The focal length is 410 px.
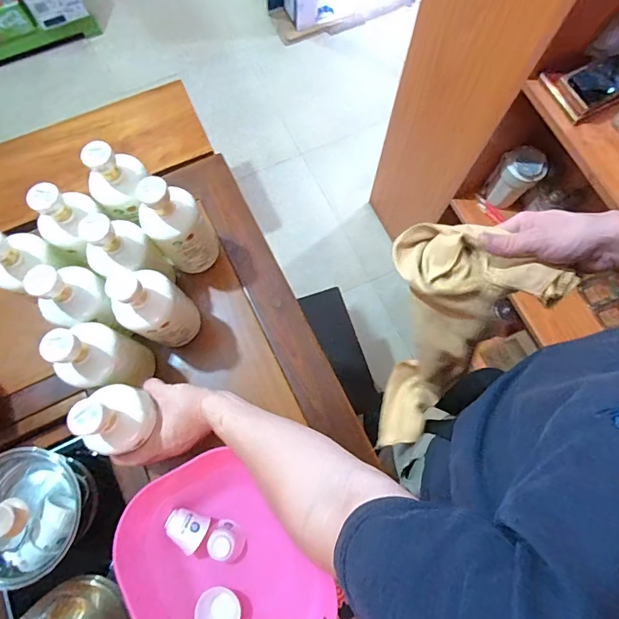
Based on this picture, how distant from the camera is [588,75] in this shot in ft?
2.073

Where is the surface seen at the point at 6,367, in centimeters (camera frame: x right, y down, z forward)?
(-47.9, 9.2, 64.8)

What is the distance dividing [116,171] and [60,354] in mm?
263

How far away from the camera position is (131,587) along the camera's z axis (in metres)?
0.491

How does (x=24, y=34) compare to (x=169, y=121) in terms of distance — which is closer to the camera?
(x=169, y=121)

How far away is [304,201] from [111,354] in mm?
1225

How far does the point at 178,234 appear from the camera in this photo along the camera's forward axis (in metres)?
0.557

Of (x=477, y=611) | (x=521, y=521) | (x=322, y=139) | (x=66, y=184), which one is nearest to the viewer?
(x=477, y=611)

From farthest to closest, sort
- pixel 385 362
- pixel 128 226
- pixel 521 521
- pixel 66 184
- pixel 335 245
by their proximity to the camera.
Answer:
1. pixel 335 245
2. pixel 385 362
3. pixel 66 184
4. pixel 128 226
5. pixel 521 521

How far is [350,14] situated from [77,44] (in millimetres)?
1242

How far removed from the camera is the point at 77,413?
0.443 meters

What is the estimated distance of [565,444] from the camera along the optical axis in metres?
0.225

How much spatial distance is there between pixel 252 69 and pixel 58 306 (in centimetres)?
160.7

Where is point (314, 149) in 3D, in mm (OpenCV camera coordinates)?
(22, -667, 1704)

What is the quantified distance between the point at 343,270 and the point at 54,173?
94.2 centimetres

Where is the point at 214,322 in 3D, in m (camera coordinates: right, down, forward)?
(-0.154, 0.020, 0.666)

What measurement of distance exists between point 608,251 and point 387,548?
341 mm

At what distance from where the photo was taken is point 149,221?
561 mm

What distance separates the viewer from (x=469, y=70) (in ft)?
3.438

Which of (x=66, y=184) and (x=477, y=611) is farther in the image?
(x=66, y=184)

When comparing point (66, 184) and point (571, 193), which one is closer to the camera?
point (571, 193)

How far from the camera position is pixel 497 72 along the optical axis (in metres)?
1.070

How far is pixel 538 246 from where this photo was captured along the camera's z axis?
0.401m
